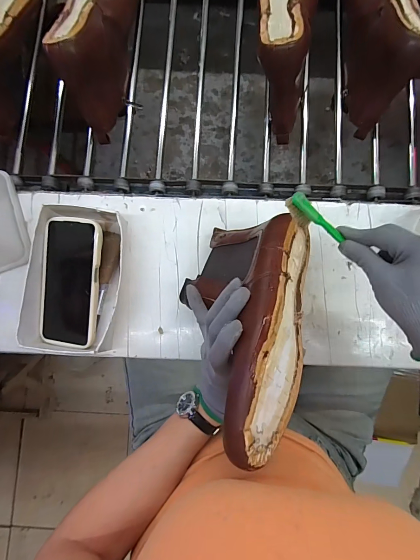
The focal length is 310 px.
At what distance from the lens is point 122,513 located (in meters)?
0.298

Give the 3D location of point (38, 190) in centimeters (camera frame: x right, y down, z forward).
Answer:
(-26.2, -13.6, 46.2)

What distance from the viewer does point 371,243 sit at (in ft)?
1.018

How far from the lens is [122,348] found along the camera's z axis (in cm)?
43.0

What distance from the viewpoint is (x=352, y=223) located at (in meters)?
0.447

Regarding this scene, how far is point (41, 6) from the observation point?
505 millimetres

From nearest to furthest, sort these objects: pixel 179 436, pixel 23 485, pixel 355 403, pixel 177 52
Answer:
pixel 179 436
pixel 355 403
pixel 177 52
pixel 23 485

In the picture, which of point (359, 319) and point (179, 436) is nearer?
point (179, 436)

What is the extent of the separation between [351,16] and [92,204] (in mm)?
514

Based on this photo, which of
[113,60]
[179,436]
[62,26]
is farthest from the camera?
[113,60]

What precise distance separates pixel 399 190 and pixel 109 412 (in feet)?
3.919

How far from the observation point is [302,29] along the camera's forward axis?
40.3cm

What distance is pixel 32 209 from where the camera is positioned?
451mm

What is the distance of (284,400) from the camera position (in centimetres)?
27.0

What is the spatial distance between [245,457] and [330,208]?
352mm

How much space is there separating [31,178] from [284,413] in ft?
1.768

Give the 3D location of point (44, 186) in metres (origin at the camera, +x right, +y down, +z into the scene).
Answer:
(-0.265, -0.150, 0.484)

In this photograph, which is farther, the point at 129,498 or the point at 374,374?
the point at 374,374

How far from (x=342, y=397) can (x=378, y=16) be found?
0.582 m

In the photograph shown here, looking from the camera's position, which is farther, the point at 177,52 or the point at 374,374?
the point at 177,52

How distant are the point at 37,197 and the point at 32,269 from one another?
0.126m

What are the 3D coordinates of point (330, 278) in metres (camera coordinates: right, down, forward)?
(0.173, -0.002, 0.440)

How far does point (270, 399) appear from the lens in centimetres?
25.5
